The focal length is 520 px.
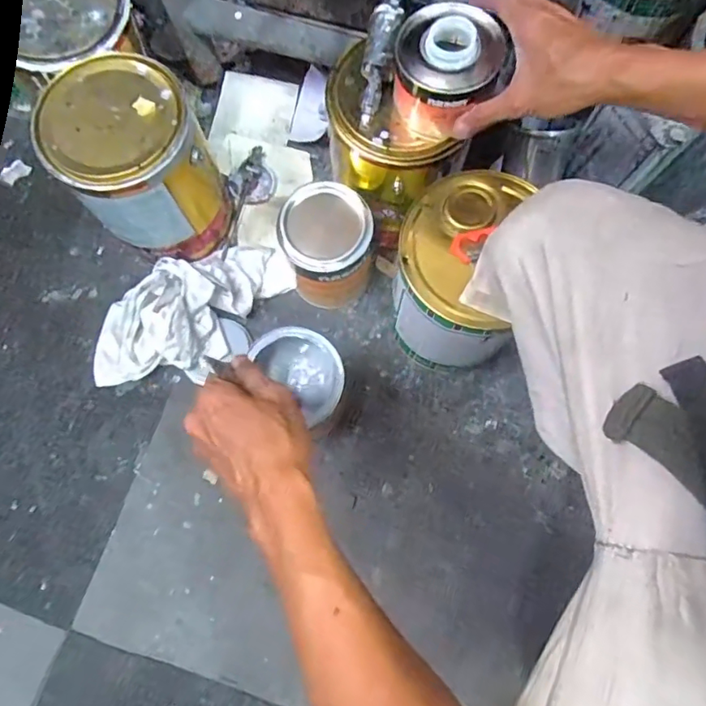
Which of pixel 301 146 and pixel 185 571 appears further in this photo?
pixel 301 146

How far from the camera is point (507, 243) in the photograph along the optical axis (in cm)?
37.9

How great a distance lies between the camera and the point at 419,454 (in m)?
0.648

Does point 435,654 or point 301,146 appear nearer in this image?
point 435,654

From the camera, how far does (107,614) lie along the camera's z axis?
59.6 cm

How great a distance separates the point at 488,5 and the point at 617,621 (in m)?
0.496

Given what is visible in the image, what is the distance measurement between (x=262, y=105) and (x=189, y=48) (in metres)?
0.117

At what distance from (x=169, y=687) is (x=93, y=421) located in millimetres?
318

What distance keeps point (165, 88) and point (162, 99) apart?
17 millimetres

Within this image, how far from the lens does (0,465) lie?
644 millimetres

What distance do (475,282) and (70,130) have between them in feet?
1.436

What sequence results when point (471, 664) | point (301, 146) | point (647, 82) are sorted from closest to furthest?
point (647, 82), point (471, 664), point (301, 146)

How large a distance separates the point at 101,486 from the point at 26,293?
28.1cm

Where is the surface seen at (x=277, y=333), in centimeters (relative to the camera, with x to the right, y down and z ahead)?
(-8.0, -2.0, 55.3)

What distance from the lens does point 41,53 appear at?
553mm

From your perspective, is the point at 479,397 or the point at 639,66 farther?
the point at 479,397

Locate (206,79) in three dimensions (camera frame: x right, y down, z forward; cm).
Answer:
(-21.4, -39.9, 76.4)

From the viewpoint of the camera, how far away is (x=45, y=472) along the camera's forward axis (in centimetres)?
64.1

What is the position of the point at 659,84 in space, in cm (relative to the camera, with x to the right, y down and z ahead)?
(21.8, -19.1, 37.2)

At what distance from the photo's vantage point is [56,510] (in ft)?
2.073

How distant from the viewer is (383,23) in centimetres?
50.8

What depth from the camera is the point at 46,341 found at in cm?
67.4

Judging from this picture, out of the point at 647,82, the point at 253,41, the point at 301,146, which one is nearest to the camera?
the point at 647,82
